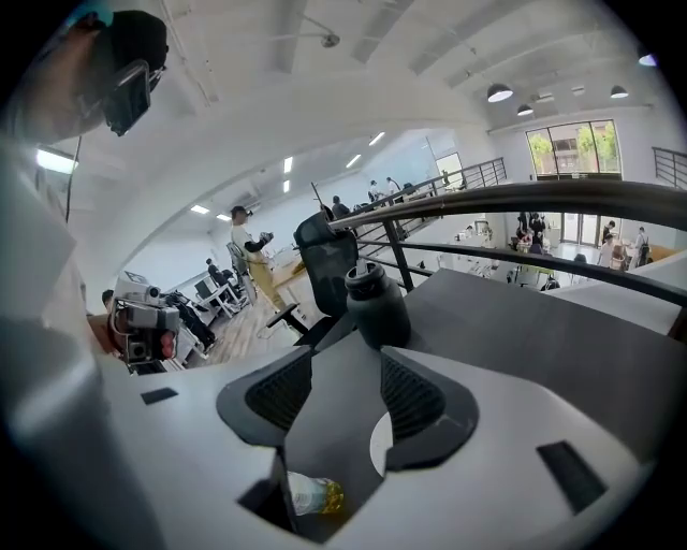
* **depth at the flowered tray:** Flowered tray not found.
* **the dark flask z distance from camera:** 0.333 meters.
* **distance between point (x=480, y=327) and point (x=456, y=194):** 0.361 meters.
